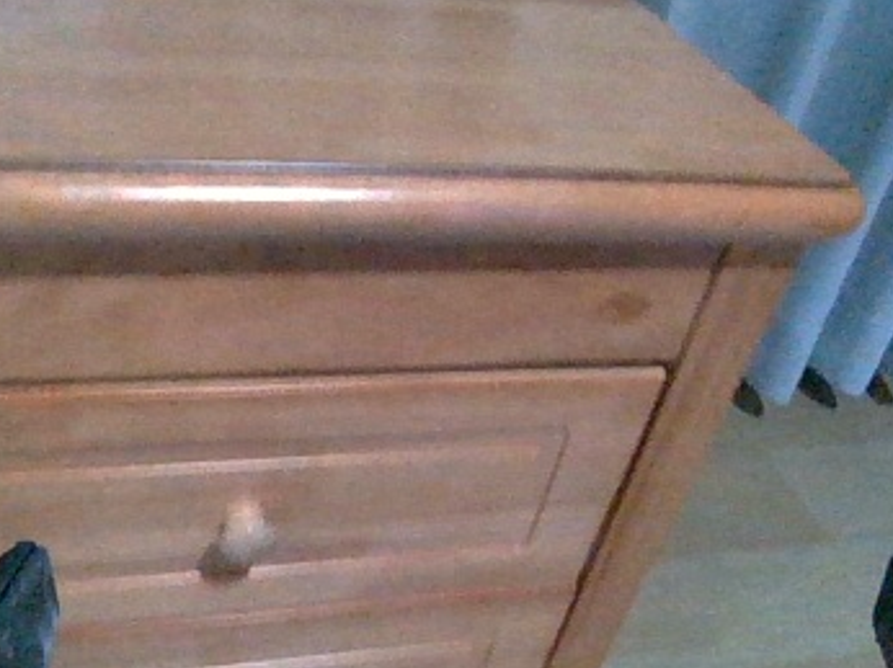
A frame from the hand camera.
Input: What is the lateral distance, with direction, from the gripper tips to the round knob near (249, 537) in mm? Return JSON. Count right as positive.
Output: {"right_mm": -62}
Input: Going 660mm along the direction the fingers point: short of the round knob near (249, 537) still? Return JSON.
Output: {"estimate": false}
